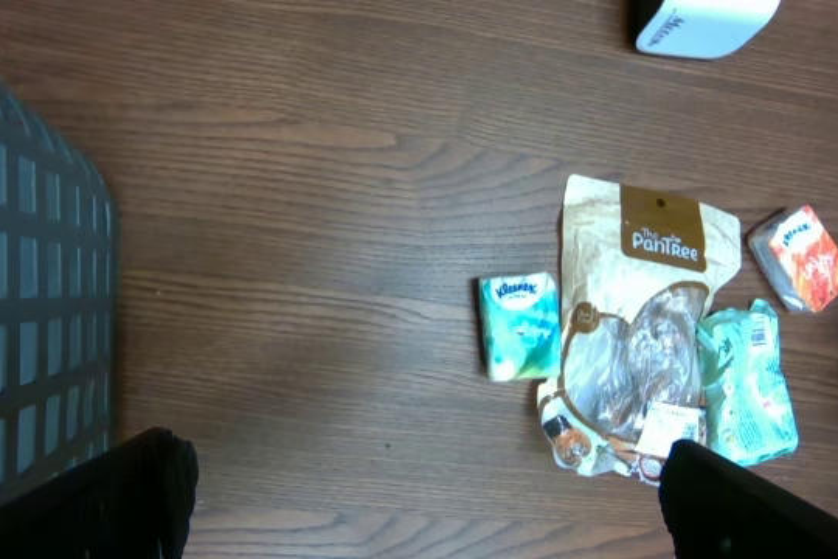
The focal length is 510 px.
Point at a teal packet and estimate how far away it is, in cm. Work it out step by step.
Pixel: (753, 435)
Opposite edges: (729, 309), (757, 461)
Size in pixels = √((757 − 729)² + (461 − 309)²) = 155 px
Physical size ≈ 11.7 cm
Depth = focal length × physical size / size in pixels = 510 × 11.7 / 155 = 38.5 cm
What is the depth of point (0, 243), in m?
0.188
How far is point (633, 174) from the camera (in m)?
0.409
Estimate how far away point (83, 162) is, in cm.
28.5
